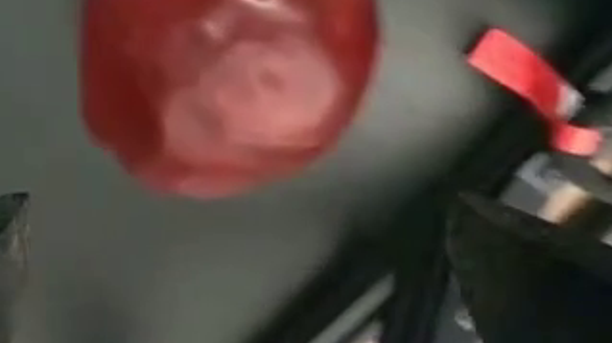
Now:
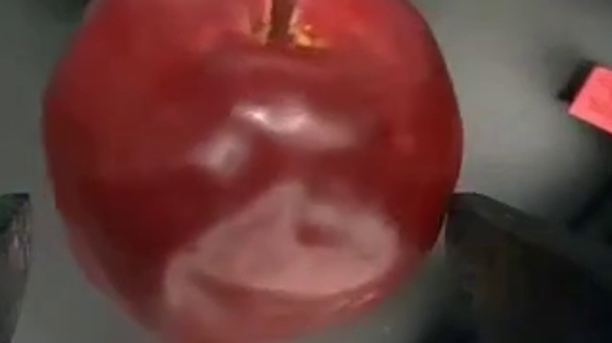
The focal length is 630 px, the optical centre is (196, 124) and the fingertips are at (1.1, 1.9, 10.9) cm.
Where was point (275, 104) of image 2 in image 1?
out of view
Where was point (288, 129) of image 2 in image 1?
[267, 6]
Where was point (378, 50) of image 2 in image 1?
out of view
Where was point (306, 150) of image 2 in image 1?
[277, 21]
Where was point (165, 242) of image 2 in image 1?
[173, 81]
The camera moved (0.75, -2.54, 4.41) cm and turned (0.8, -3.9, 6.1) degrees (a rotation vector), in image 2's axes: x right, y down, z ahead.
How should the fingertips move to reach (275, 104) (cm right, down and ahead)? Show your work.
Match in image 1: out of view, so can't triangulate
Depth by eye ≈ 9.5 cm
Right of the camera = (x − centre x) × depth / focal length = (275 − 196) × 9.5 / 630 = 1.2 cm
Down from the camera = (y − centre y) × depth / focal length = (104 − 124) × 9.5 / 630 = -0.3 cm
From the fingertips = (right, down, depth) − fingertips = (1.2, -0.3, 9.5) − (1.1, 1.9, 10.9) = (0.1, -2.2, -1.4) cm
Between the fingers? no
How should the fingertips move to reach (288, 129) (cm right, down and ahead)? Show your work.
Match in image 1: (267, 6)
Lens distortion: small
With the camera's turn undone = (267, 6) rotated by (-0.8, 3.9, -6.1) degrees = (298, 5)
Shift in y = 5 − 129 = -124 px
Pixels from centre = 5 − 124 = -119 px
Depth = (focal length × move down − pixels from centre × move ahead) / shift = (630 × (-2.54) − (-119) × 4.41) / (-124) = (-1600.2 − (-524.79)) / (-124) = -1075.41 / (-124) = 8.7 cm
Right of the camera = (x − centre x) × depth / focal length = (288 − 196) × 8.7 / 630 = 1.3 cm
Down from the camera = (y − centre y) × depth / focal length = (129 − 124) × 8.7 / 630 = 0.1 cm
From the fingertips = (right, down, depth) − fingertips = (1.3, 0.1, 8.7) − (1.1, 1.9, 10.9) = (0.2, -1.8, -2.2) cm
Between the fingers? no
